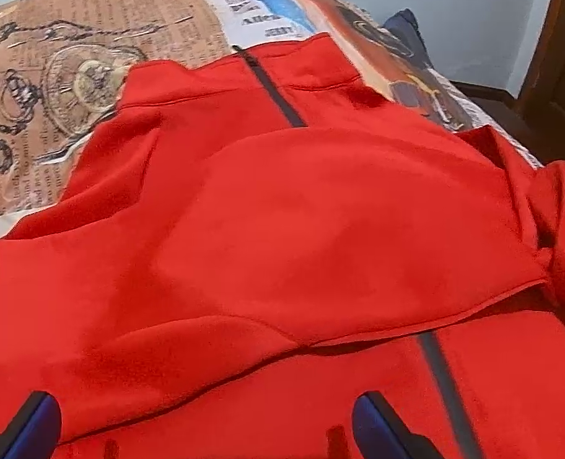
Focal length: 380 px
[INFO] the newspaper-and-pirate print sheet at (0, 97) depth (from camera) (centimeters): 28.7
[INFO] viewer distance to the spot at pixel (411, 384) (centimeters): 14.7
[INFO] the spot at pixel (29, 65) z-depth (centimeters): 30.4
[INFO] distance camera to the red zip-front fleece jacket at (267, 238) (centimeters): 19.4
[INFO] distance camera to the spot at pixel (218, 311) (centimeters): 16.4
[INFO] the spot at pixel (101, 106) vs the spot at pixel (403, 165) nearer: spot at pixel (403, 165)
